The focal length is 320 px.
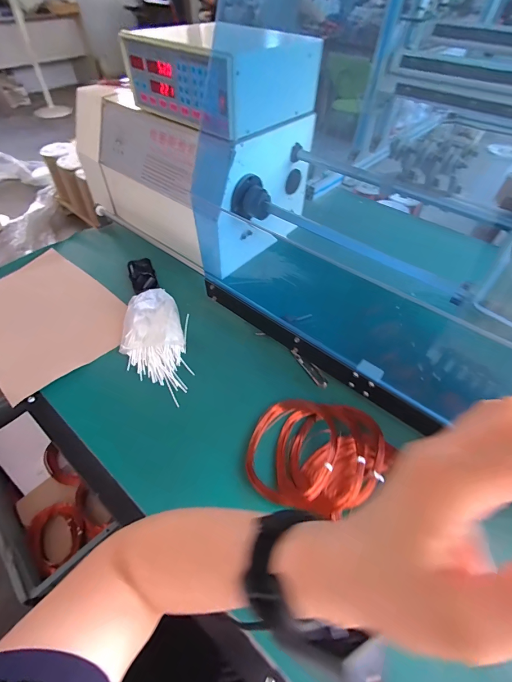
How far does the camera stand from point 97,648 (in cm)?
20.0

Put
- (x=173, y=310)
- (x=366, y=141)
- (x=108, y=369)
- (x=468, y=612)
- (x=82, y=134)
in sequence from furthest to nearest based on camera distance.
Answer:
(x=366, y=141) > (x=82, y=134) > (x=173, y=310) > (x=108, y=369) > (x=468, y=612)

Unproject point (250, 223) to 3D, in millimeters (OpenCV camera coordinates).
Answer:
(-13, -252, 688)

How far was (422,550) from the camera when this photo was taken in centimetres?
12.0

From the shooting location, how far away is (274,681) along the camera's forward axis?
322 mm

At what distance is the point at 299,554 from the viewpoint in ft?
0.549

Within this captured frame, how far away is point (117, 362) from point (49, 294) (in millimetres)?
387

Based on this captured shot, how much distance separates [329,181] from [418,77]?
1.078 feet

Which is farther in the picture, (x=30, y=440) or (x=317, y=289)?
(x=30, y=440)

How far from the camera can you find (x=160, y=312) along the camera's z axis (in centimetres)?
61.9

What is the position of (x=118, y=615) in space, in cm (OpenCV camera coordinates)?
(-9.4, 18.8, 21.8)

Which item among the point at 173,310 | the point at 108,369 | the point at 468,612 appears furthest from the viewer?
the point at 173,310

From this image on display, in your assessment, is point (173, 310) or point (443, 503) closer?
point (443, 503)

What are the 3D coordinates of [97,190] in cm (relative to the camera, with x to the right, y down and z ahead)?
(-41.6, -39.5, 83.7)

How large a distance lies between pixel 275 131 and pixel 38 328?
0.721 metres

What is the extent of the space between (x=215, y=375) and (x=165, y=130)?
508 mm

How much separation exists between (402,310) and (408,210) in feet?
5.681

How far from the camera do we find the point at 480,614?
0.104 metres

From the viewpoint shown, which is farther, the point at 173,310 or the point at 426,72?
the point at 426,72

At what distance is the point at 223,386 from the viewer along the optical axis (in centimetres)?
54.8

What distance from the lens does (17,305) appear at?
757 millimetres

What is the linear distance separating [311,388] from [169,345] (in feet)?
0.875

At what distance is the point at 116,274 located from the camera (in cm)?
82.3
